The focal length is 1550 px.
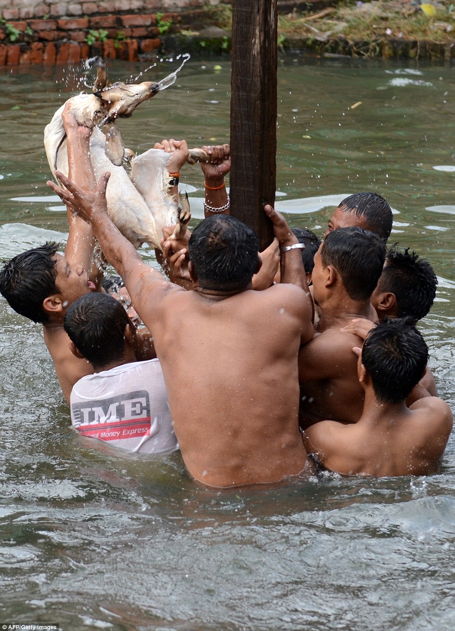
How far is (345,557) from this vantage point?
5945 millimetres

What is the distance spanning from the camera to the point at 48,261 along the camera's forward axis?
338 inches

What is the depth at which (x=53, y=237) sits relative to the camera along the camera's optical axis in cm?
1395

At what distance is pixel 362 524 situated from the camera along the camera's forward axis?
6371mm

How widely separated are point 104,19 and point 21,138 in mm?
5444

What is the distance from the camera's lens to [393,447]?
688 centimetres

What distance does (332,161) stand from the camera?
56.7ft

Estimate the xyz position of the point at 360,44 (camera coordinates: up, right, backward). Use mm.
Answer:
(4329, 2116, -24750)

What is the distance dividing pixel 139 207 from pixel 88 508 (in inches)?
84.4

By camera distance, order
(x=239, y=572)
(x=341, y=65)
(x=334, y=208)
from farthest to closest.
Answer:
(x=341, y=65)
(x=334, y=208)
(x=239, y=572)

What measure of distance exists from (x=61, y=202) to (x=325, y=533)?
31.9 ft

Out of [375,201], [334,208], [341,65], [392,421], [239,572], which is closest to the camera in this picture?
[239,572]

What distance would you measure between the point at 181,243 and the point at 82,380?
920 mm

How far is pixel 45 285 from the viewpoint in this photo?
27.9ft

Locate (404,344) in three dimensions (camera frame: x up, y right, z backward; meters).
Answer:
(-0.13, 0.77, -6.71)

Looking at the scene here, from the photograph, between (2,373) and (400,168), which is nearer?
(2,373)

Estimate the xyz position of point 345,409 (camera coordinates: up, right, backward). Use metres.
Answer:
(-0.45, 0.57, -7.49)

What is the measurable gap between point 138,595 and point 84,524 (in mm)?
1061

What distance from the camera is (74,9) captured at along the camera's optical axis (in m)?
22.6

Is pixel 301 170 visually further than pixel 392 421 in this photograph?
Yes

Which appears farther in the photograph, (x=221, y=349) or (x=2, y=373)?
(x=2, y=373)

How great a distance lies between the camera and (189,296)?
6715 mm

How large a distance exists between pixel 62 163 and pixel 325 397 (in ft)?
7.31
